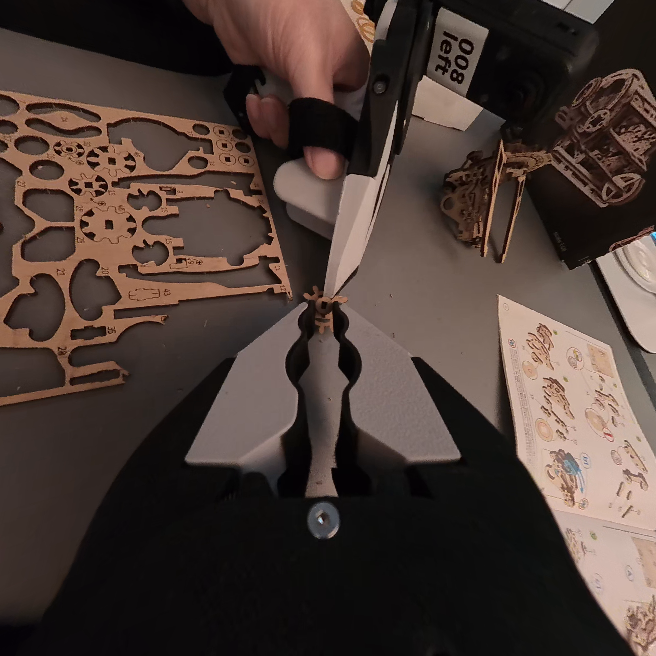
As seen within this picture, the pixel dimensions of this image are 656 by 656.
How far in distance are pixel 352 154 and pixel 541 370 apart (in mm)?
213

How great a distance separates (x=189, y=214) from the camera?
0.161 m

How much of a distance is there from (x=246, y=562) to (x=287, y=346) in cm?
6.3

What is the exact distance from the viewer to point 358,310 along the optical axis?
0.181 m

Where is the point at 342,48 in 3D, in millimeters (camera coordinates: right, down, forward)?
(8, -148, 146)

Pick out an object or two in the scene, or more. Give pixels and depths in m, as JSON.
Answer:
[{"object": "dark box", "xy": [603, 160], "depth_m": 0.251}, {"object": "laser-cut plywood sheet", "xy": [135, 227], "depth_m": 0.145}, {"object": "instruction sheet", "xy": [575, 426], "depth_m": 0.203}, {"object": "small gear", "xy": [321, 303], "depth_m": 0.158}, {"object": "partly built wooden model", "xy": [479, 199], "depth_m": 0.221}, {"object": "grey table", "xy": [426, 284], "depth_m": 0.210}]

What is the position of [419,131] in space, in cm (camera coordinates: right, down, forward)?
(9.2, -19.8, 27.7)

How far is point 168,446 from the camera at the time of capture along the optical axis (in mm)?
67

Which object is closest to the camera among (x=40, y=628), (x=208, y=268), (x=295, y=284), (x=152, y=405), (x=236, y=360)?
(x=40, y=628)

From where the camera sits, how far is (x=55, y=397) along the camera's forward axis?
113 millimetres

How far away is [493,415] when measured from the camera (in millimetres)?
191

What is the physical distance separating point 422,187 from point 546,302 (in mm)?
157

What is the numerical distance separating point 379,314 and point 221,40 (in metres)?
0.186

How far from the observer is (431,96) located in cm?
26.6

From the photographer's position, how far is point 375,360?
9.4 centimetres

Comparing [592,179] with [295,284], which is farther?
[592,179]

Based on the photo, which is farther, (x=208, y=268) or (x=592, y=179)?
(x=592, y=179)

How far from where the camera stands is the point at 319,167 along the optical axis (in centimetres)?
14.5
